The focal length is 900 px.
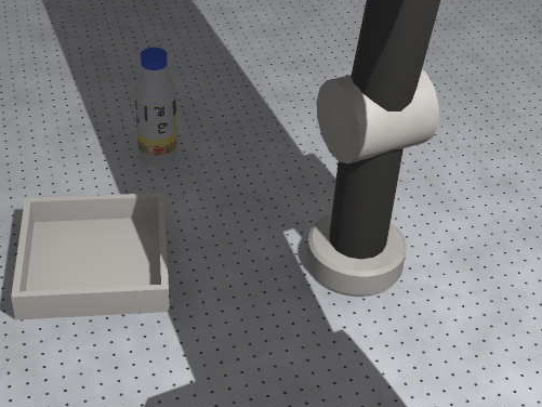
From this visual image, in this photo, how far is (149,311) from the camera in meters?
0.906

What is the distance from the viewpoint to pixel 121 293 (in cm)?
88.6

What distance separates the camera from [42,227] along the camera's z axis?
995mm

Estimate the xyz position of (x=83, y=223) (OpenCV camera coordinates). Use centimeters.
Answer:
(-21.0, 2.2, 100.4)

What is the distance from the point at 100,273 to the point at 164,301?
0.089m

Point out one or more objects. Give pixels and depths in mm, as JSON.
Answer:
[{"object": "bottle", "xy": [156, 109], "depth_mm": 1047}, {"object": "tray", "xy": [91, 257], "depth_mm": 962}]

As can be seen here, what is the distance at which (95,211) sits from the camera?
39.47 inches

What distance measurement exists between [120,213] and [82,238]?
53 millimetres

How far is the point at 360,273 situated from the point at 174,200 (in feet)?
0.829

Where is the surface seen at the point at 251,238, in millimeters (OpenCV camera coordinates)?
(-22, 39, 1002)

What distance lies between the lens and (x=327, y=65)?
4.271 ft

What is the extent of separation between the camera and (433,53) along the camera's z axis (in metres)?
1.344

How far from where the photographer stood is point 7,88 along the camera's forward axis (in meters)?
1.215

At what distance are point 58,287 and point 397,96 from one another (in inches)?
15.68

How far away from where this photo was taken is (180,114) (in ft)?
3.893
